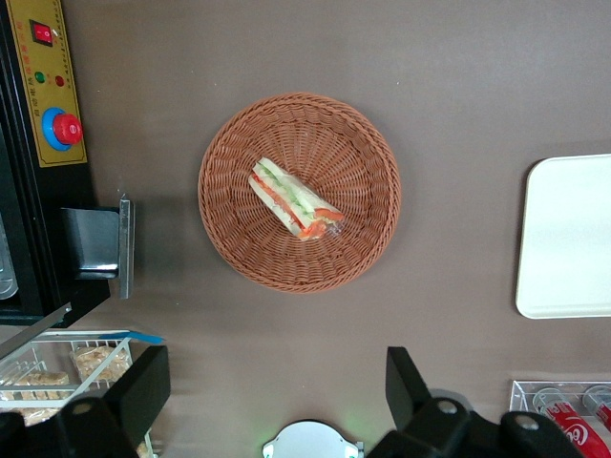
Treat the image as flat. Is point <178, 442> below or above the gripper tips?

below

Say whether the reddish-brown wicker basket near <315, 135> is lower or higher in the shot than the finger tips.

higher

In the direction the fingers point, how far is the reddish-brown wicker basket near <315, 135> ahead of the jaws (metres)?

about 0.407 m

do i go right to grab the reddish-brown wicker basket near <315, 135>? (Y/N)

Y

